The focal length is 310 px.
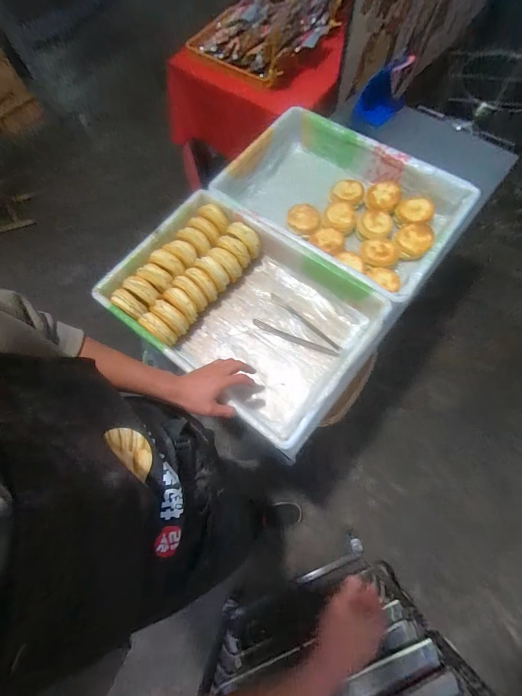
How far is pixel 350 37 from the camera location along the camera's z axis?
113.7 centimetres

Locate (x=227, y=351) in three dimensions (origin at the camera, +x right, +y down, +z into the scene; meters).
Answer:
(-0.087, 0.008, 0.804)

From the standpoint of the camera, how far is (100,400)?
35.5 centimetres

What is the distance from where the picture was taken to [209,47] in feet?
4.720

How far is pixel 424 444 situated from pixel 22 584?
1.801 meters

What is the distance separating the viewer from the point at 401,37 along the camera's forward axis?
3.928ft

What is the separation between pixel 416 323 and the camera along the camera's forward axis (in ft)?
6.627

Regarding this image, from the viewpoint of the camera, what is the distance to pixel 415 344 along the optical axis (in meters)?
1.864

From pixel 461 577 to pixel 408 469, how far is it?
463 mm

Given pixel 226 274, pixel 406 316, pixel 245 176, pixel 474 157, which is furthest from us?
pixel 406 316

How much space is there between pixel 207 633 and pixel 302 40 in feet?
8.196

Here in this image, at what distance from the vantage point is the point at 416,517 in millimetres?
1484

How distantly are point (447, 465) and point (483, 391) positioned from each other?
0.433 meters

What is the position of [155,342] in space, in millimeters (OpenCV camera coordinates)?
(-236, -12, 693)

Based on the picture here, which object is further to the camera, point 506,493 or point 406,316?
point 406,316

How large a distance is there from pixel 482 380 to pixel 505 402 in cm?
14.3

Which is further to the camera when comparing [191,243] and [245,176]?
[245,176]

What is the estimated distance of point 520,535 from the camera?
52.69 inches

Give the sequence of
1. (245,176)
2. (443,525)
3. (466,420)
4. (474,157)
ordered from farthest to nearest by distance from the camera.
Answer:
(466,420) → (443,525) → (474,157) → (245,176)

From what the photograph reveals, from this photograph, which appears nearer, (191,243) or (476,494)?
(191,243)

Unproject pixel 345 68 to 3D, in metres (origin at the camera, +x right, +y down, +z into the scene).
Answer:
(0.344, -1.137, 1.254)

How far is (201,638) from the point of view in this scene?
3.777 feet

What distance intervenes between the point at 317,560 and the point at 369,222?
1.289m
